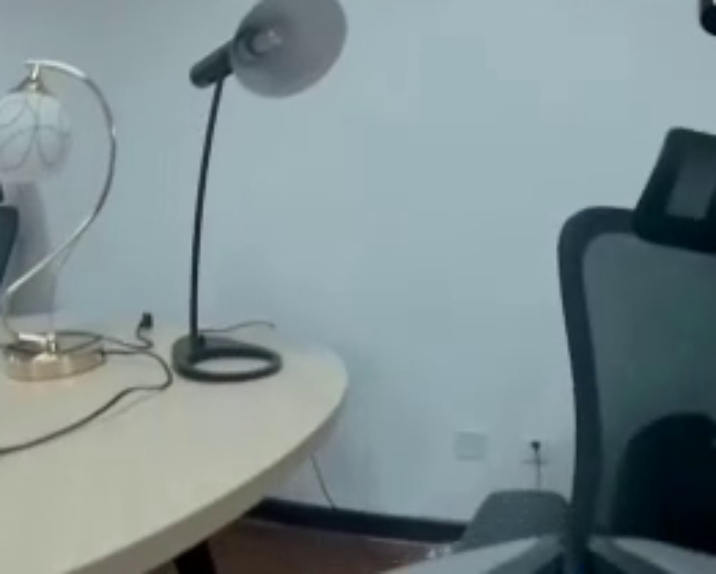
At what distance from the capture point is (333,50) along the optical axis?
1.571 feet

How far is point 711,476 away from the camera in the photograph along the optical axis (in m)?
0.332

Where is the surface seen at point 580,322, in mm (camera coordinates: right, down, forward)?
(233, 36, 399)

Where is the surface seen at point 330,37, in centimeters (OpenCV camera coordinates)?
(-4.8, -28.1, 47.1)

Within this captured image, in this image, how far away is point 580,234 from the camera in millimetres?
401

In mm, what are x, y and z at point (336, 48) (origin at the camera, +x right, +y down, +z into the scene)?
(-41, -271, 476)

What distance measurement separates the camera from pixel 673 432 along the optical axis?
1.170 feet

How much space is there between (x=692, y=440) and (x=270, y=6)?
701mm

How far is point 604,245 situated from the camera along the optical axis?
39.3cm

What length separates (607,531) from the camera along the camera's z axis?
1.230 feet

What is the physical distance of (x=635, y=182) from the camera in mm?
894

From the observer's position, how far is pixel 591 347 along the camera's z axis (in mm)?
394

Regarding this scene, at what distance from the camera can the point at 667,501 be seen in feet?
1.153
